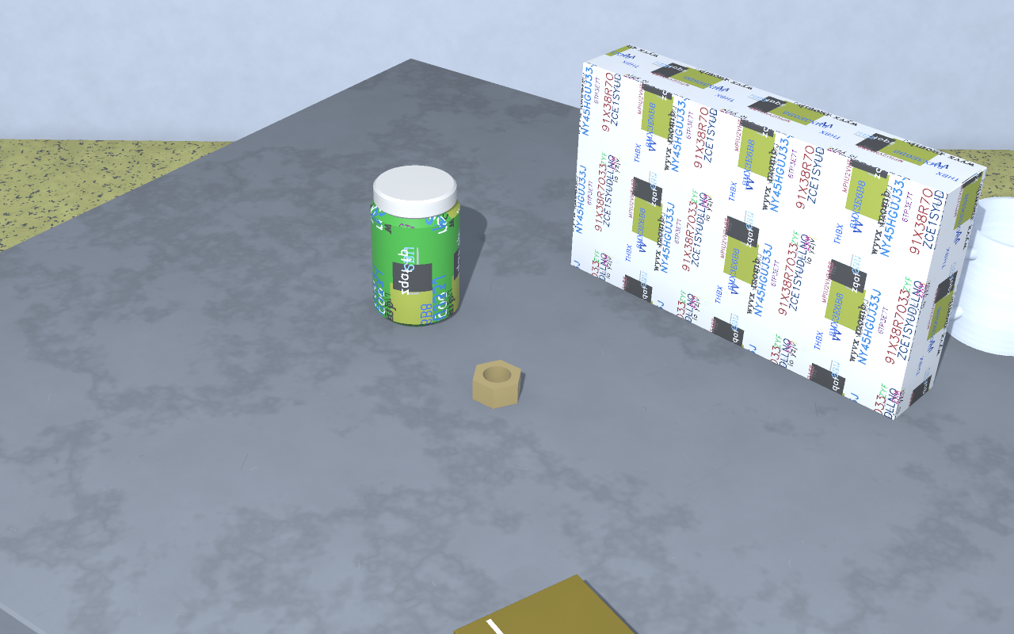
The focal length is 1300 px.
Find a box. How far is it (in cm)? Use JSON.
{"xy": [772, 223], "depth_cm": 92.3}
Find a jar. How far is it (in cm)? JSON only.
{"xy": [415, 245], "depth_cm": 95.5}
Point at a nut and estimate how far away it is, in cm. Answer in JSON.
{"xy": [497, 383], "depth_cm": 91.1}
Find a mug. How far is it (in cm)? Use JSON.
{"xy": [987, 281], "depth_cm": 96.7}
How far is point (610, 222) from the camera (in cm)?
103.4
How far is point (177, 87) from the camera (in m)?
2.906
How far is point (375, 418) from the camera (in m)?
0.902
